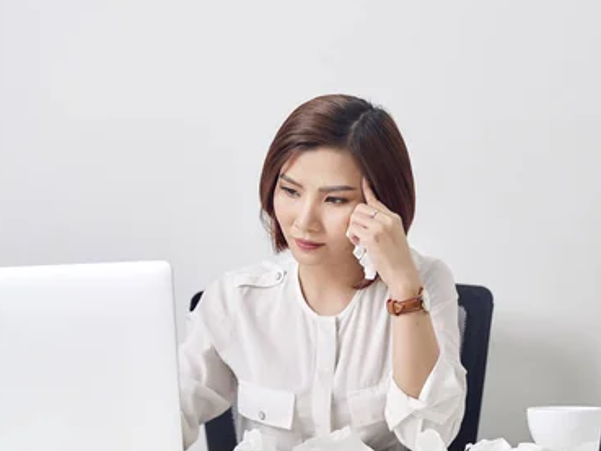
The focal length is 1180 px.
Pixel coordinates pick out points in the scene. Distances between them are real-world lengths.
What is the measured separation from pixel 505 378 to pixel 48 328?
132 cm

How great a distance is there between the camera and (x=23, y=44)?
273 cm

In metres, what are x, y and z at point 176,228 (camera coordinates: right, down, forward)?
(-0.27, 0.01, 2.60)

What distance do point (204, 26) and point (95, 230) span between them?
52 centimetres

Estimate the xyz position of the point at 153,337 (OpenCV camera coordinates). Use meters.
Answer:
(-0.15, 0.12, 1.25)

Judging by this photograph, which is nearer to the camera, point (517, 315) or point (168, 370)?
point (168, 370)

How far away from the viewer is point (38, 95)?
2.72 meters

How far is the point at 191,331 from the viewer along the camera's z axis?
2.16 meters

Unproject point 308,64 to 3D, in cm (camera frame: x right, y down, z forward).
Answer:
(2, -35, 254)

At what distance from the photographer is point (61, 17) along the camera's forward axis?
271cm

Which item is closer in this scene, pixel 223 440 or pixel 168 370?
pixel 168 370

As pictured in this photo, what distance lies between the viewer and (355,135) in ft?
6.62

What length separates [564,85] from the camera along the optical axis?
238 centimetres

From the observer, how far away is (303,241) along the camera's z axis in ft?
6.62

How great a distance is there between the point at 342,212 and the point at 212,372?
1.28 feet

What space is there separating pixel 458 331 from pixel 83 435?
90cm

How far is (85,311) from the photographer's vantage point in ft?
4.26

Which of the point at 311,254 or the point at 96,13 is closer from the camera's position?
the point at 311,254

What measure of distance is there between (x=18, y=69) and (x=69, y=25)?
158 mm

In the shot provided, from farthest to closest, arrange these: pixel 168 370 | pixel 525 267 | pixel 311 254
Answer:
pixel 525 267 > pixel 311 254 > pixel 168 370

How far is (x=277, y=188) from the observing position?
206cm

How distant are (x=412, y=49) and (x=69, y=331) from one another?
1351 millimetres

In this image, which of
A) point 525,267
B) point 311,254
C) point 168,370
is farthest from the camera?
point 525,267
